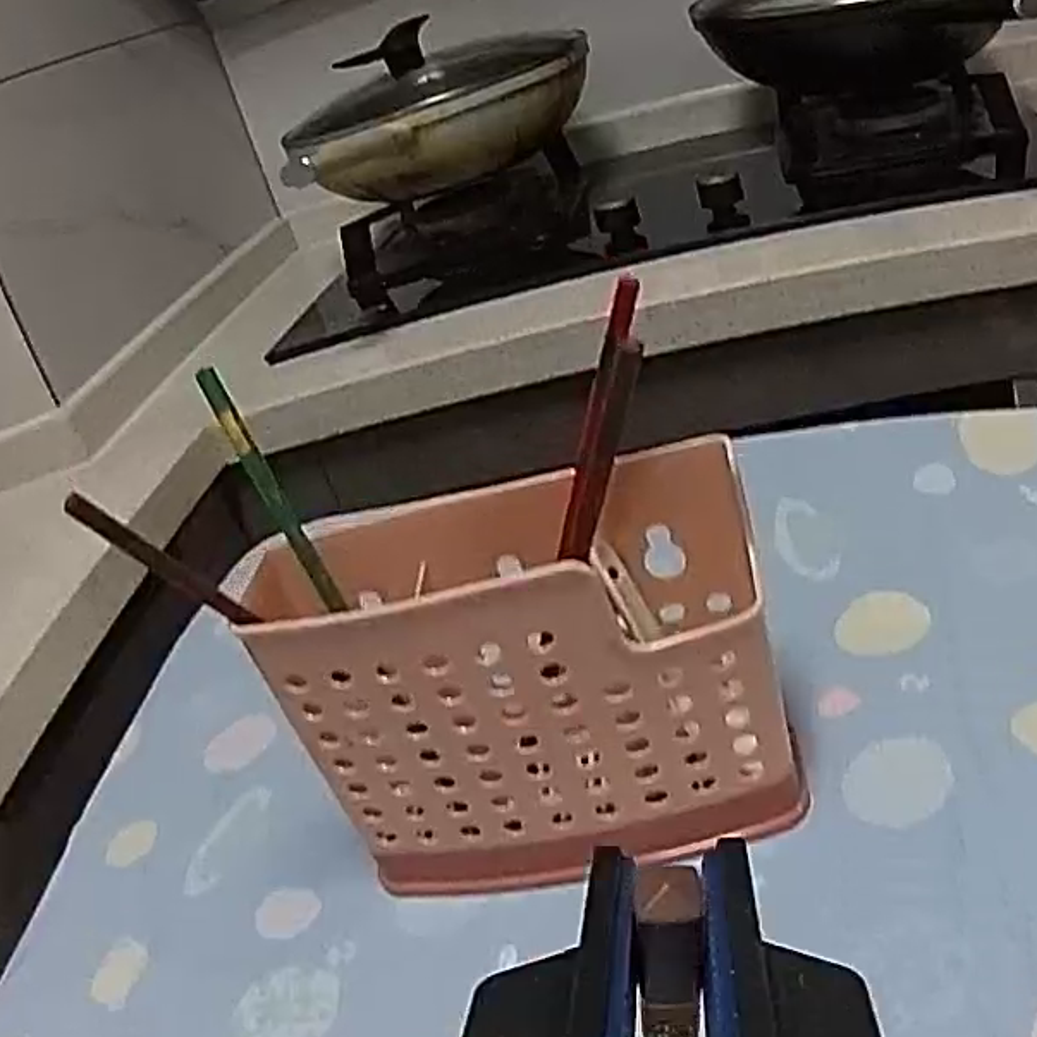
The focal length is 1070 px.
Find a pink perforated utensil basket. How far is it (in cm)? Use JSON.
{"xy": [489, 724], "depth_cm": 37.8}
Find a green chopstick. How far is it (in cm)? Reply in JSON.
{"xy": [231, 422], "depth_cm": 38.5}
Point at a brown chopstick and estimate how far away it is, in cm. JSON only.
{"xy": [183, 576], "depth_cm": 34.2}
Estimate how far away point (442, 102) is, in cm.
85.9
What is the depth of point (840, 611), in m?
0.521
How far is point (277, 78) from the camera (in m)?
1.185
